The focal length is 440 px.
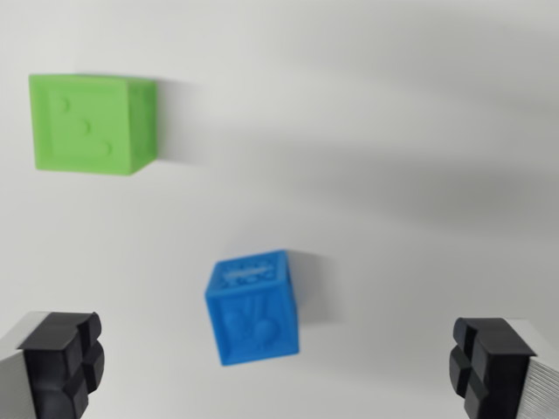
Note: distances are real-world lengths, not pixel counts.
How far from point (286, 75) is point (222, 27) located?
0.050m

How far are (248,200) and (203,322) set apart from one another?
104 mm

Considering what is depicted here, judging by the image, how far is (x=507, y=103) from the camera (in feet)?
0.975

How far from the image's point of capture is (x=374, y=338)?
1.138 feet

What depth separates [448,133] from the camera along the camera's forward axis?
0.302 metres

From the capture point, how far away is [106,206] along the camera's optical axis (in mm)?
316

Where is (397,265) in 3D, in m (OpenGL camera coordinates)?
(0.083, -0.041, -0.330)

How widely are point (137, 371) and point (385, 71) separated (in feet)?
0.962

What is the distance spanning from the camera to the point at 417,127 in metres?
0.301

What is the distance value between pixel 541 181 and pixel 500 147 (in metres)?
0.040

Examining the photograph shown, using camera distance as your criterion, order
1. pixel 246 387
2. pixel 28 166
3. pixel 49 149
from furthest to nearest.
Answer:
pixel 246 387, pixel 28 166, pixel 49 149

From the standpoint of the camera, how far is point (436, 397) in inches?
14.28

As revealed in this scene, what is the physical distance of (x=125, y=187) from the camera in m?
0.313

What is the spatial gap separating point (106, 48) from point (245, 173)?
12.0cm

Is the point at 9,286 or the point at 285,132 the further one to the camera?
the point at 9,286

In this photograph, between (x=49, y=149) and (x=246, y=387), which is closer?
(x=49, y=149)

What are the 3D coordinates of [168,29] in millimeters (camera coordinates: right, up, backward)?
(-75, 116, -284)

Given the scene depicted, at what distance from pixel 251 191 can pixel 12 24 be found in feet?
0.610

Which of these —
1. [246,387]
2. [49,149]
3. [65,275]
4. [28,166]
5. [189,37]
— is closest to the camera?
[49,149]

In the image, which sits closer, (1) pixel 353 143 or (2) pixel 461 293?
(1) pixel 353 143

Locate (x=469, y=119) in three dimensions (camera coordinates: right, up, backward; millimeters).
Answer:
(123, 62, -300)

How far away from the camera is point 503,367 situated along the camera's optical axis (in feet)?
0.297

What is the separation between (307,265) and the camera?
1.081 ft
